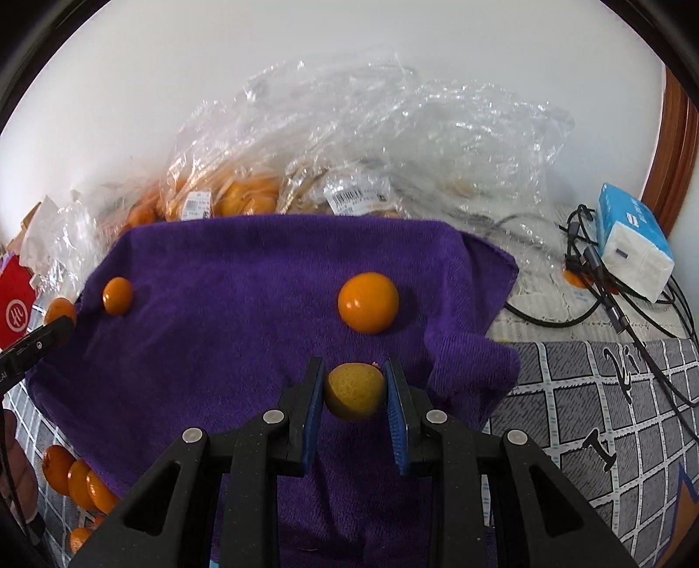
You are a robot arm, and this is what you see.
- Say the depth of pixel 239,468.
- Close to 5.3 cm.
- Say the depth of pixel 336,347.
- Close to 14.9 cm.
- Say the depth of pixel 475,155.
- Close to 20.2 cm.
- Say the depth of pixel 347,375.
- Close to 10.4 cm.
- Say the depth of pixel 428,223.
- Close to 16.6 cm.
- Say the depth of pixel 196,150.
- Close to 24.2 cm.
